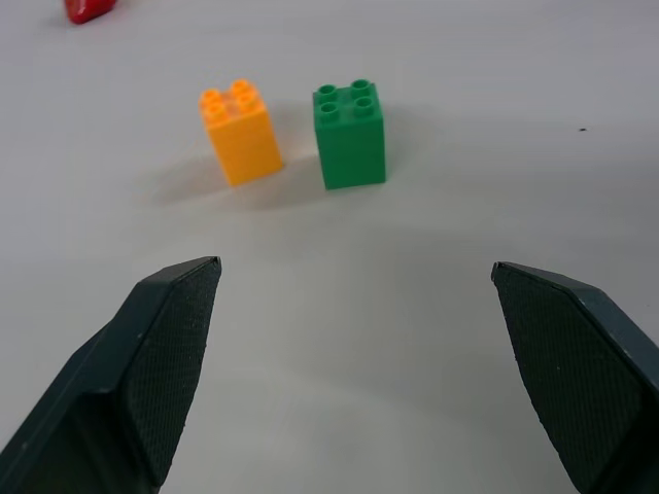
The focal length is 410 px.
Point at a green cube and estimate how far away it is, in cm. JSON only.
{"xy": [348, 122], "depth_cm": 18.6}
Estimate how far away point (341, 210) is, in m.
0.196
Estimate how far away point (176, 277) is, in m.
0.078
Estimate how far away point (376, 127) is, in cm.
18.6
